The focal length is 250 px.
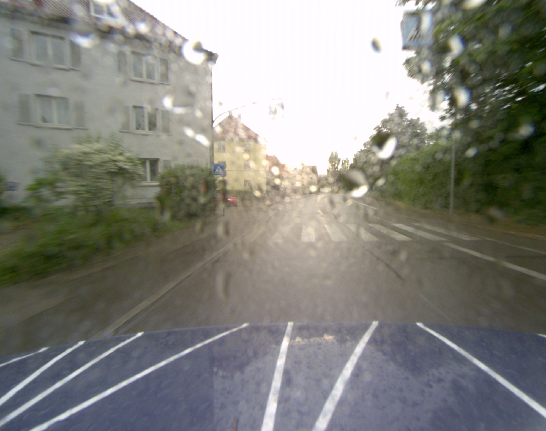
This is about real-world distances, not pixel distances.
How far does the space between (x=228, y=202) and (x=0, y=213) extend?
17.7 m

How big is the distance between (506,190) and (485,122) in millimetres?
2873

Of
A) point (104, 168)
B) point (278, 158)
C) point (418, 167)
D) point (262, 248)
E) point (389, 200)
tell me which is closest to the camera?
point (104, 168)

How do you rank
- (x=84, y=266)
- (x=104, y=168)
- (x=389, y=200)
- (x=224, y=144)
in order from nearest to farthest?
(x=84, y=266) < (x=104, y=168) < (x=389, y=200) < (x=224, y=144)

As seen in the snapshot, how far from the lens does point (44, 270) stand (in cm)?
492

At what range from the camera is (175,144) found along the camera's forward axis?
14211 millimetres

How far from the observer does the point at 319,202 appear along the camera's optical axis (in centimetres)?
3119

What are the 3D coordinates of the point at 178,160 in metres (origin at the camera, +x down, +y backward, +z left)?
(-3.16, -14.38, 5.26)

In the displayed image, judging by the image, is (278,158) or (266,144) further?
(278,158)

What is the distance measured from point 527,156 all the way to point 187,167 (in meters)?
13.6

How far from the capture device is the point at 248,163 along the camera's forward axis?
38901 millimetres

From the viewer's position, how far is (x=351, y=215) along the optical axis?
16136 mm

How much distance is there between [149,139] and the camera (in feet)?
44.7

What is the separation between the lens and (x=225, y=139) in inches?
1458

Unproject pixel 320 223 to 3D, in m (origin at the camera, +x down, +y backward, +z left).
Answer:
(0.37, -12.73, -2.48)

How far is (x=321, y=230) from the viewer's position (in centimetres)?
1061

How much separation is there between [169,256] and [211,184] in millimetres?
7247

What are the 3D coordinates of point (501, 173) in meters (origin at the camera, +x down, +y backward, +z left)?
(-1.64, -9.01, -8.91)

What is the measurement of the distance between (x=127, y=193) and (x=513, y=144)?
524 inches

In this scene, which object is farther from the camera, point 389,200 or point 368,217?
point 389,200

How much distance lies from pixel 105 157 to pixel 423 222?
1272cm

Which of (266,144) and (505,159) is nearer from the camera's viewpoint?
(505,159)

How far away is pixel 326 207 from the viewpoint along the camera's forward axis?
23.2 m
